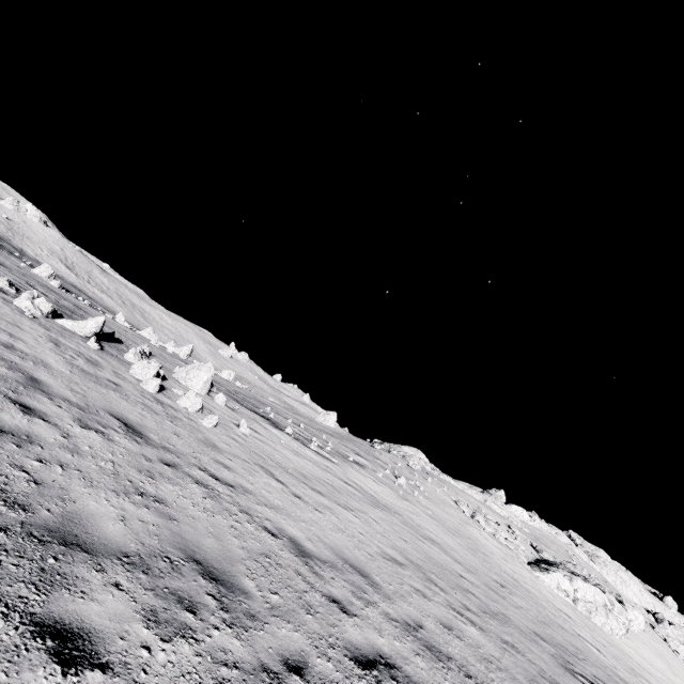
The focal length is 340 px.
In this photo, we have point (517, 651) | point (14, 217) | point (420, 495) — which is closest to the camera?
point (517, 651)

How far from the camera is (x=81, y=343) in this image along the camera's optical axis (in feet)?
36.2

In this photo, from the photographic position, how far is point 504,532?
3052cm

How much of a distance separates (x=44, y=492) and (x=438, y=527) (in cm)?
2018

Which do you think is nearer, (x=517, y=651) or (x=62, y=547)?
(x=62, y=547)

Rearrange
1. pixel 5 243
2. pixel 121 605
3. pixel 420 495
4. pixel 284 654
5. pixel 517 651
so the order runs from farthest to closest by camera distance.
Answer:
pixel 5 243 > pixel 420 495 > pixel 517 651 > pixel 284 654 > pixel 121 605

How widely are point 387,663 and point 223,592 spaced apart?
2.68m

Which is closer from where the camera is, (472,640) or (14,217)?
(472,640)

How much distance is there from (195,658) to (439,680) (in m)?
4.32

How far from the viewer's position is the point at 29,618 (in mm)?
2572

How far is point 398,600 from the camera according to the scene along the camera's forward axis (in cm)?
722

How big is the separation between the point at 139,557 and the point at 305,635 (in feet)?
7.47

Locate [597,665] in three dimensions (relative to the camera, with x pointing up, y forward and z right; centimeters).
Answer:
(-1400, 1481, 1109)

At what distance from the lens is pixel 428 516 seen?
20547 mm

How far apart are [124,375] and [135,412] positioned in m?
2.96

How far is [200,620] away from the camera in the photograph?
11.6 feet

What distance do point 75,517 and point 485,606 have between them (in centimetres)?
1276

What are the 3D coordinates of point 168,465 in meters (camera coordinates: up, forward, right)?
(-2.33, 6.46, -3.28)

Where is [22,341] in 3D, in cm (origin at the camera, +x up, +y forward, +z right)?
(1, 809, -754)

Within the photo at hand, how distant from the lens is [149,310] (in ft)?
251

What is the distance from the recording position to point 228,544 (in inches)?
205

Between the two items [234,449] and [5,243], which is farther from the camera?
[5,243]

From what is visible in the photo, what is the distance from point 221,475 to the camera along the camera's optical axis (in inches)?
301
